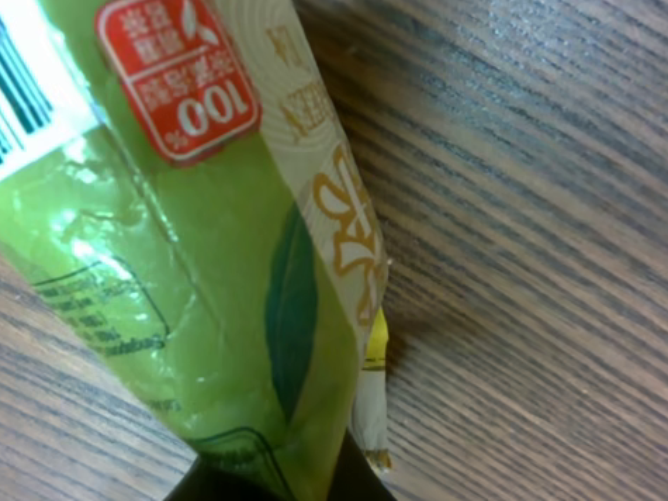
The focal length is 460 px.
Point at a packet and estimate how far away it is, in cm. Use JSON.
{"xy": [187, 235], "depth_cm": 5.5}
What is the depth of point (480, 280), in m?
0.100
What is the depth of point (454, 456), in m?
0.115
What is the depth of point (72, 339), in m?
0.127
